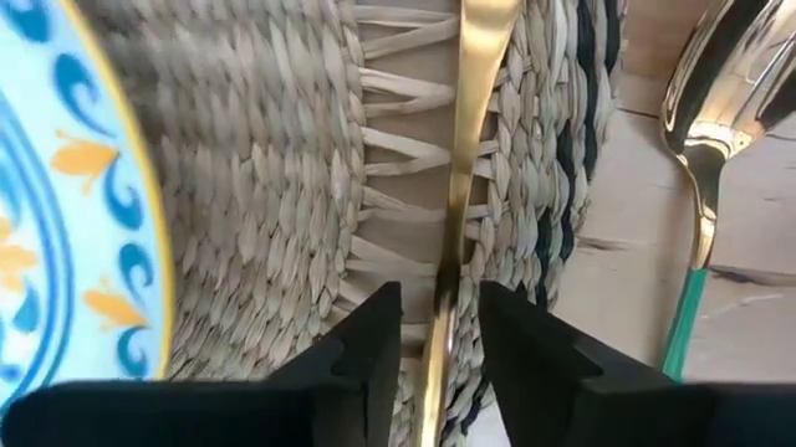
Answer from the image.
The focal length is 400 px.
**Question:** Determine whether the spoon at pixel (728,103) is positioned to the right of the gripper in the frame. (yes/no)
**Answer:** Yes

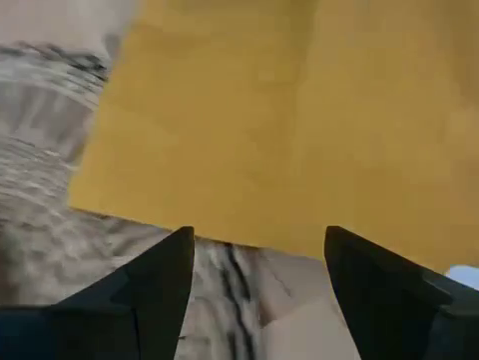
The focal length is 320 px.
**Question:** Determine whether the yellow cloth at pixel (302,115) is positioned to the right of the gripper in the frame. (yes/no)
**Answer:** Yes

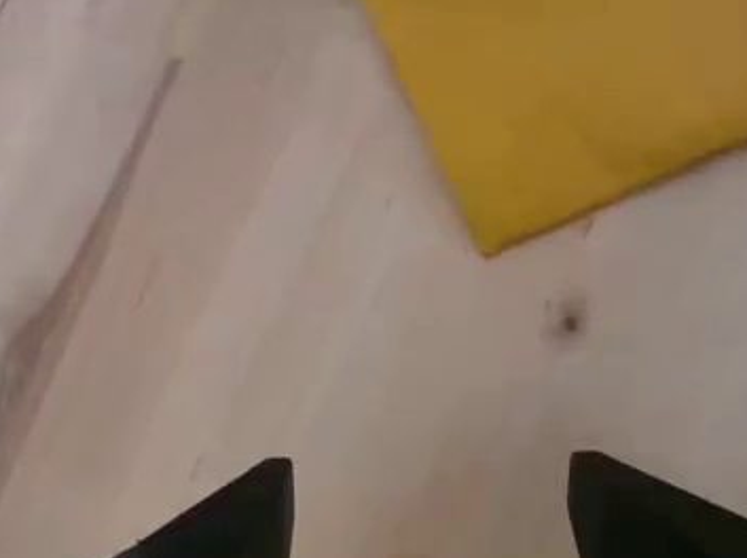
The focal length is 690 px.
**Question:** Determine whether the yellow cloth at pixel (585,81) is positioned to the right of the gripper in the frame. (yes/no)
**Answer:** Yes

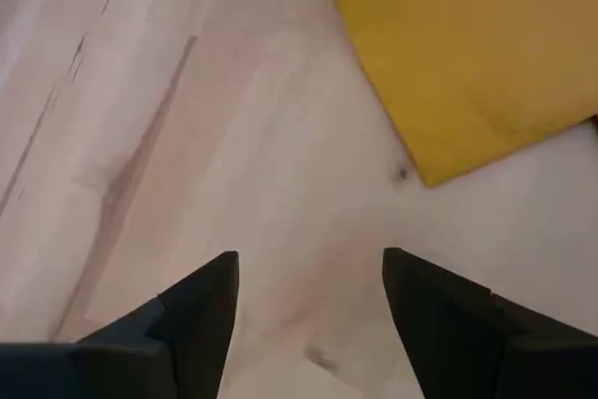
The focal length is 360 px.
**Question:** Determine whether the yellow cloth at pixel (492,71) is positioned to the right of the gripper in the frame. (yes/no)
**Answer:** Yes

